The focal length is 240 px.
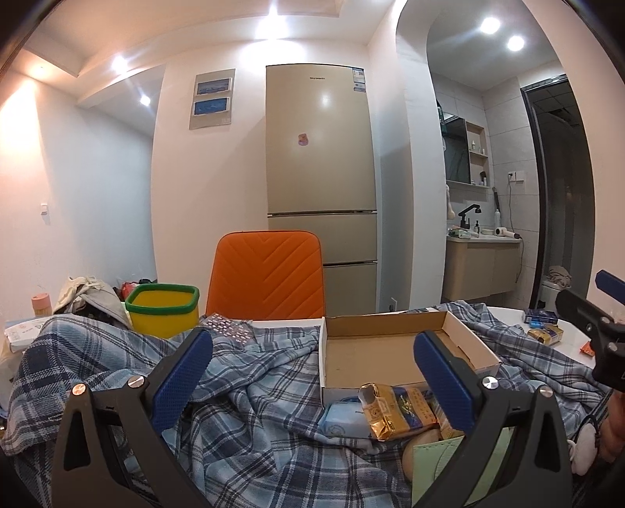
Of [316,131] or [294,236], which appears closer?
[294,236]

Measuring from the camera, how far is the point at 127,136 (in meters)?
2.220

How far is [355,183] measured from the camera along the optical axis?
1.069 metres

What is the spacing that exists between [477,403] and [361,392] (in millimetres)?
152

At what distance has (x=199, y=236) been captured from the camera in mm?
1517

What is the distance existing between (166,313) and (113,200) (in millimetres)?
3046

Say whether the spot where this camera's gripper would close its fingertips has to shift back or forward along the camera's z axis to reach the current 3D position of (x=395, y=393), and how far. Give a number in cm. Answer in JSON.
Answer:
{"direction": "forward", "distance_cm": 5.8}

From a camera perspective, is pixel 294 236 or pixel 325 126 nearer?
pixel 294 236

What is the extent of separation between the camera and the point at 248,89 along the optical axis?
1353 mm

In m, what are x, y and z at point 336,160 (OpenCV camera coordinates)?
(0.114, -0.464, 1.040)

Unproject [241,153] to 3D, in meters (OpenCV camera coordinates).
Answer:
(-0.470, -0.719, 1.446)

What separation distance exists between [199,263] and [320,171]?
105.8 centimetres

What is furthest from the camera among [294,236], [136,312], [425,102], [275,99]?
[425,102]

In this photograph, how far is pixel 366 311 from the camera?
1.192 metres

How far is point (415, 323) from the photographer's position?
0.396m

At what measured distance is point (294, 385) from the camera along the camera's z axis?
28.9cm

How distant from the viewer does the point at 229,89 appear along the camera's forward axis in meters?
1.333

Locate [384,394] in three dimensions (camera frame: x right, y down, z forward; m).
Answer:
(0.064, 0.117, 0.181)

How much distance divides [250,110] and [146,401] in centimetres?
175.9

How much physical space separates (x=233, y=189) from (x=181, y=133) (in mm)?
621

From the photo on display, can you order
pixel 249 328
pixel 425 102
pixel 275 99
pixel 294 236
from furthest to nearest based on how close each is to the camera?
pixel 425 102 → pixel 275 99 → pixel 294 236 → pixel 249 328

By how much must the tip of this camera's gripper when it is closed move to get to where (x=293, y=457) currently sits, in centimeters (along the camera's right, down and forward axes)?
(-1.6, 14.3, 3.2)

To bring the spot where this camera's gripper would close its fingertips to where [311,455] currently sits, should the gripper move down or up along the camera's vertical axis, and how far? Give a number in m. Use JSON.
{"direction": "down", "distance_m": 0.147}

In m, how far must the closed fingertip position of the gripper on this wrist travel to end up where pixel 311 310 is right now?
0.536

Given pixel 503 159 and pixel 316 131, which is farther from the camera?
pixel 503 159

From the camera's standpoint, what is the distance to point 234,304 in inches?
27.80

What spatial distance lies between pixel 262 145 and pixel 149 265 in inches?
103.86
